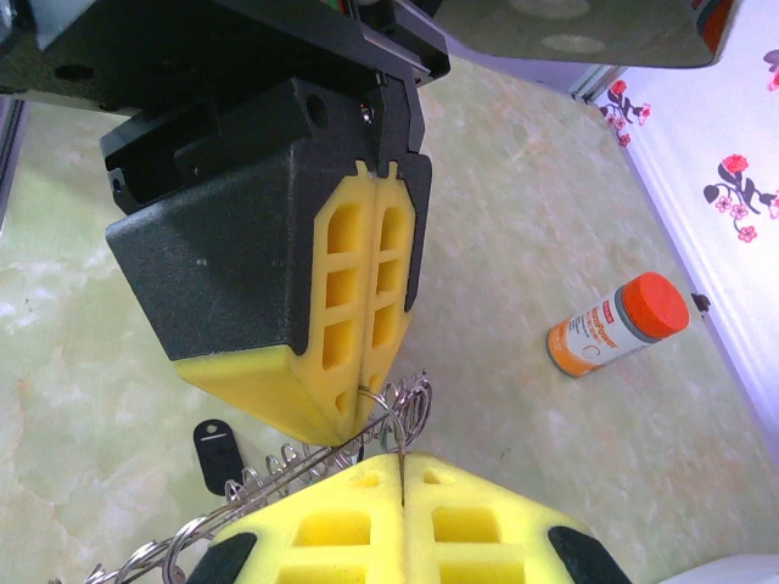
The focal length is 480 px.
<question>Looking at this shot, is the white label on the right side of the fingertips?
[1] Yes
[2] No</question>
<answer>[1]</answer>
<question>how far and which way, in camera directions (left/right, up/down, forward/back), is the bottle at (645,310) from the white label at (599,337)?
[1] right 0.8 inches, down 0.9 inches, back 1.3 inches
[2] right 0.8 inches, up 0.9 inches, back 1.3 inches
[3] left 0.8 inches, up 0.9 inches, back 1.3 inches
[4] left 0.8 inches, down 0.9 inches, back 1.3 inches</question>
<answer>[2]</answer>
